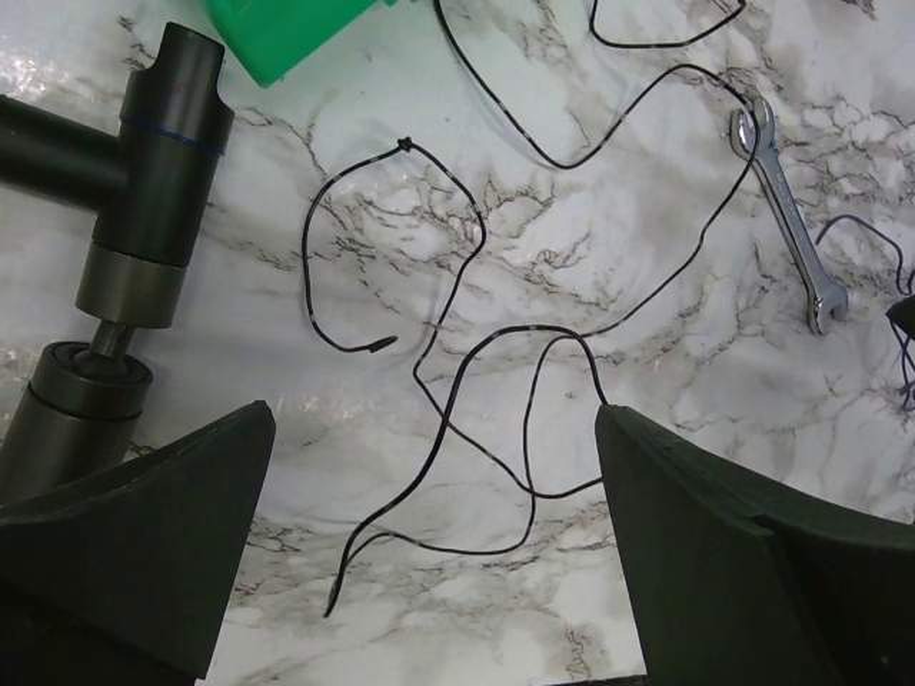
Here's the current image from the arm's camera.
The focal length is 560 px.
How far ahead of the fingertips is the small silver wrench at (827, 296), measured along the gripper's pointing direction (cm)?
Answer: About 14.0cm.
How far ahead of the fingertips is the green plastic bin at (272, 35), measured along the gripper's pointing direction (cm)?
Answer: About 5.7cm.
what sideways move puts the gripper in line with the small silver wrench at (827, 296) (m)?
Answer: Right: 0.211m.
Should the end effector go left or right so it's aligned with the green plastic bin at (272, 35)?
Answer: Left.
